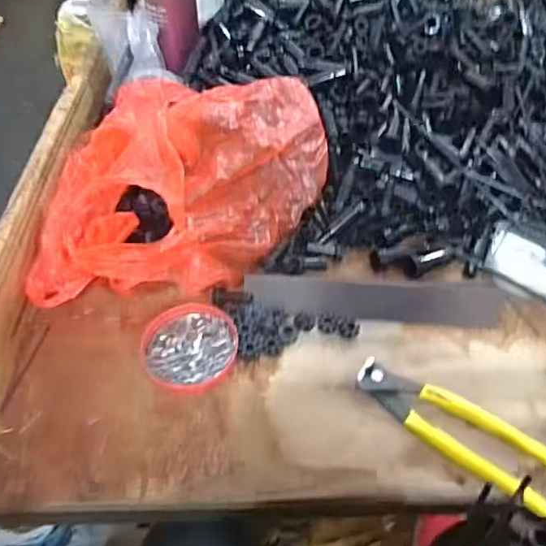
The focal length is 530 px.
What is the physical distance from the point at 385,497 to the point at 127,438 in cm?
20.4

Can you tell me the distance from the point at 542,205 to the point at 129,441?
0.444 m

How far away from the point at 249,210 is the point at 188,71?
10.20 inches

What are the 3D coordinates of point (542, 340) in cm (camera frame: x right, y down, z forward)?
(24.9, 6.2, 48.5)

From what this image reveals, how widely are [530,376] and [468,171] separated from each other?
9.04 inches

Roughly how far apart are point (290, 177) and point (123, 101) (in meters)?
0.204

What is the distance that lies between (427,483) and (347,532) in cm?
55.8

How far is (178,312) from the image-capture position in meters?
0.498

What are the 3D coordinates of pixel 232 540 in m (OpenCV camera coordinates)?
(-0.036, 0.242, 0.501)

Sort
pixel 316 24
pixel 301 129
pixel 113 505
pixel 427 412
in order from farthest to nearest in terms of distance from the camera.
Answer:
pixel 316 24
pixel 301 129
pixel 427 412
pixel 113 505

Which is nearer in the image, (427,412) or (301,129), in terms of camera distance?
(427,412)

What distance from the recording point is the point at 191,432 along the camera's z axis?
0.436 meters

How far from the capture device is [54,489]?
1.344ft

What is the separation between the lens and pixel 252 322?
19.07 inches

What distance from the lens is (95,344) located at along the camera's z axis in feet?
1.597

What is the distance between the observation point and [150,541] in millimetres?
504

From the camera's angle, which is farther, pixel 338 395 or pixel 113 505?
pixel 338 395

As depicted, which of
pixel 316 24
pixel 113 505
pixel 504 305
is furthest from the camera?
pixel 316 24

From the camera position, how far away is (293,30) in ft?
2.325

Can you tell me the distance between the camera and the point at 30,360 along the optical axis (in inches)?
18.82

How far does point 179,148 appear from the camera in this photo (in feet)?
1.690

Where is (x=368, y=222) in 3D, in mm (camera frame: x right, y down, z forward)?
(101, -54, 556)

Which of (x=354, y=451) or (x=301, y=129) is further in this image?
(x=301, y=129)
